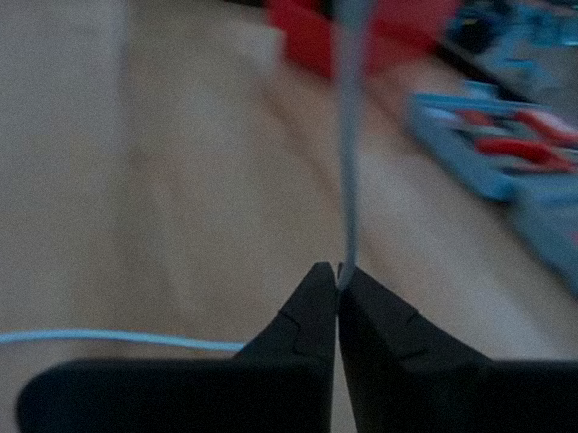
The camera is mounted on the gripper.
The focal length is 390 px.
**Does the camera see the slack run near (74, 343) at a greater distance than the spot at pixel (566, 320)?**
No

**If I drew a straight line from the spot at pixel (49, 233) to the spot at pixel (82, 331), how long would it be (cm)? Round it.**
5

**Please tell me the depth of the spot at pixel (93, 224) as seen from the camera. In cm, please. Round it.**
17

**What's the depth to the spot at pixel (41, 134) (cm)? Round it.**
20

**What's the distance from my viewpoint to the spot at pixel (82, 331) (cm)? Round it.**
13

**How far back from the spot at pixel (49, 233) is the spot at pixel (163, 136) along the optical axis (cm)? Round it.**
7

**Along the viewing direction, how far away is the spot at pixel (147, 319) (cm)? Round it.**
14

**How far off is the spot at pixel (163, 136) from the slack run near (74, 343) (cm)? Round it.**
13

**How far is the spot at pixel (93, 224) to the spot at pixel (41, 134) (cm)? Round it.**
7

